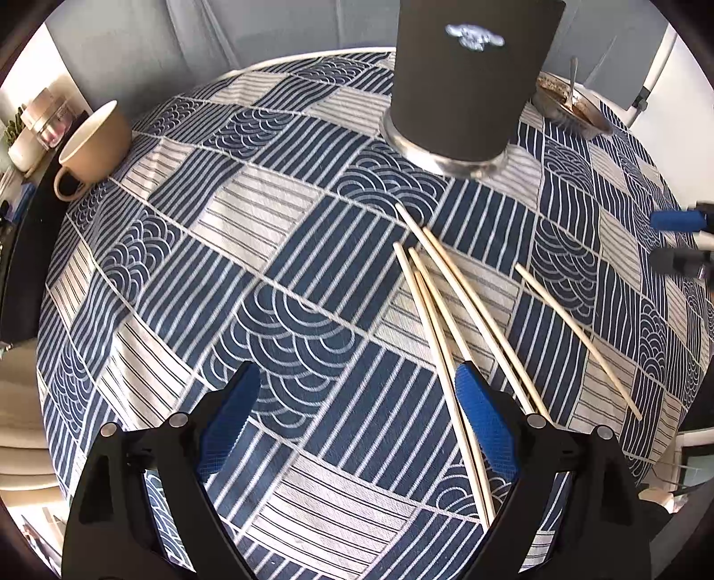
Looking through the camera, the spot at pixel [479, 226] is about 17.6 cm away.
The spot at pixel [299, 304] lies at roughly 15.6 cm from the camera.
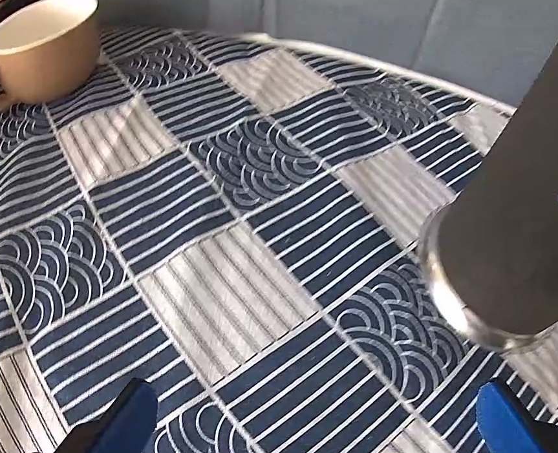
Looking through the camera, the spot at pixel [323, 235] is about 24.4 cm away.
The spot at pixel [522, 114] lies at roughly 16.2 cm from the camera.
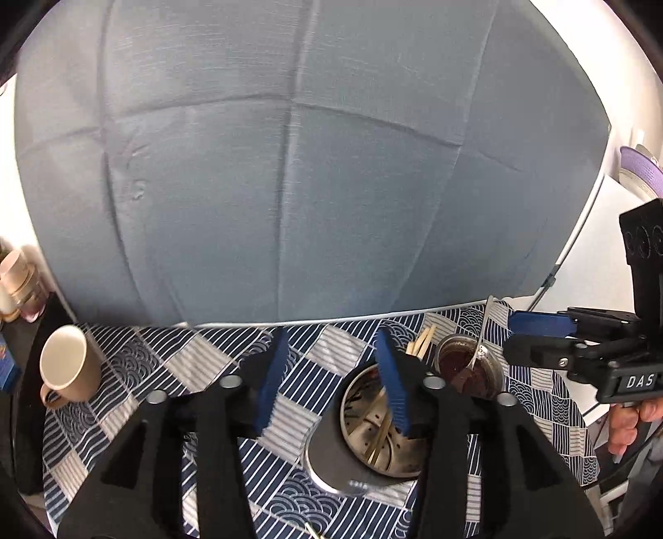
Looking through the camera, the spot at pixel [491, 305] is about 54.2 cm away.
The spot at pixel [183, 350] lies at roughly 31.8 cm from the camera.
